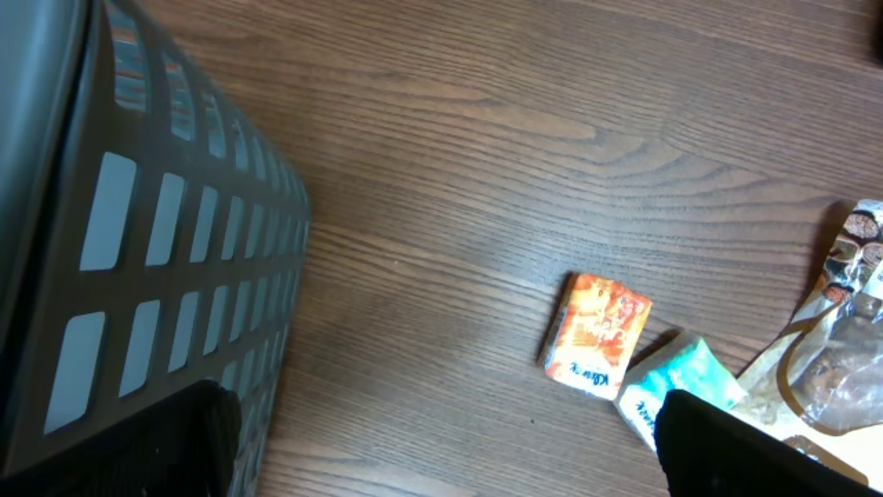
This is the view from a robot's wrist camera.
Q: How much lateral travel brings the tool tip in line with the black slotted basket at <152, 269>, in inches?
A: 3.1 inches to the left
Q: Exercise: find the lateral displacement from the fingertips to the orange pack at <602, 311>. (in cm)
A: 10.8 centimeters to the right
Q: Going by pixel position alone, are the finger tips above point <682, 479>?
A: yes
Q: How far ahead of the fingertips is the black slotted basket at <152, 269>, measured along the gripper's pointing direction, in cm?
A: 3.6 centimeters
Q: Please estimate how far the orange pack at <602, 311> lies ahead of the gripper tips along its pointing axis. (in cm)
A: 18.6 centimeters
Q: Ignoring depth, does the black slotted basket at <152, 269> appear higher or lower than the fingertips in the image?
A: higher
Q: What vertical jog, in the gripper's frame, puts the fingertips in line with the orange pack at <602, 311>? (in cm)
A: 10.0 centimeters down
